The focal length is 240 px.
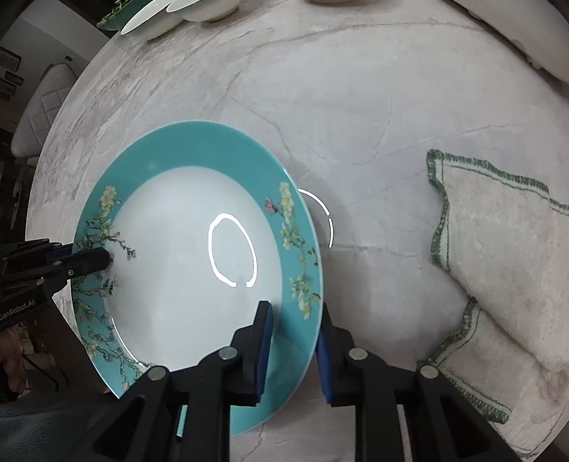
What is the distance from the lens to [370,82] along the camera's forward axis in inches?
6.20

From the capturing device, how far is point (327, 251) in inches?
5.78

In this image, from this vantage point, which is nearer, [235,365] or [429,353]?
[235,365]

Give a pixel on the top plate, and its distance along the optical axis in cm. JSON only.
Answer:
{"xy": [197, 260], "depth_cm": 16.0}

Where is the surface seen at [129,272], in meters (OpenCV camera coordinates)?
(-0.132, 0.033, 0.169)

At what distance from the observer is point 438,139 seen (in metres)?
0.137

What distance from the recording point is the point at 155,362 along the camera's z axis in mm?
149

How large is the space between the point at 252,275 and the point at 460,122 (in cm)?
19.5

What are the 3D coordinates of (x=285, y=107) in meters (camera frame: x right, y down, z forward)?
(0.000, -0.099, 0.172)

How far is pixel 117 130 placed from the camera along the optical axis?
0.770 feet

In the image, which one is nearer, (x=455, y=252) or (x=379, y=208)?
(x=455, y=252)

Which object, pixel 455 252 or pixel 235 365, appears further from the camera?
pixel 455 252

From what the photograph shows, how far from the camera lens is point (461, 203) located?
0.399 feet

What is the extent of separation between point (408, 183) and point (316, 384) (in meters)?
0.149

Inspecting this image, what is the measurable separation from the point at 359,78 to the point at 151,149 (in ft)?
0.562

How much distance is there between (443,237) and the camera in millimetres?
120

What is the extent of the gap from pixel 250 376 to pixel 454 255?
0.127 metres

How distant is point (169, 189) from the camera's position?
6.51 inches
